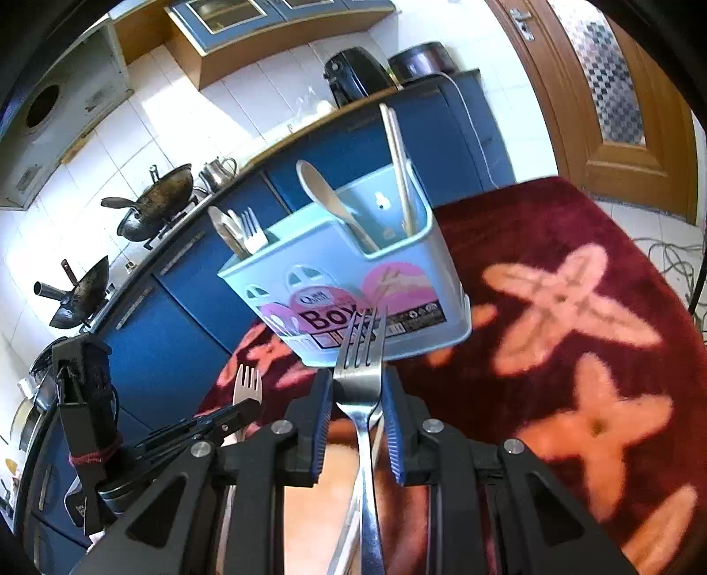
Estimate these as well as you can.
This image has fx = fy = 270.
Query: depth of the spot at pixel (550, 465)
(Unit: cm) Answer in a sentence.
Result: From where the picture was taken, the spot at pixel (550, 465) is about 10.2 centimeters away.
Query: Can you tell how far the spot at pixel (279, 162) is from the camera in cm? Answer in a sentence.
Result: From where the picture was taken, the spot at pixel (279, 162) is about 62.6 centimeters away.
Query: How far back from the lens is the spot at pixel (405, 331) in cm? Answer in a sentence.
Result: In this image, the depth of the spot at pixel (405, 331) is roughly 21.8 centimeters.
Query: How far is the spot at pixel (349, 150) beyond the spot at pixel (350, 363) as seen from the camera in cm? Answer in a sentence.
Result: The extra depth of the spot at pixel (349, 150) over the spot at pixel (350, 363) is 58.5 centimeters.
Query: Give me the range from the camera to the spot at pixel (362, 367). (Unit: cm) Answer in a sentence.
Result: The range from the camera to the spot at pixel (362, 367) is 12.7 centimeters.
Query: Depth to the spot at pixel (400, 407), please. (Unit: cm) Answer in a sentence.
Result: The distance between the lens and the spot at pixel (400, 407) is 9.3 centimeters.
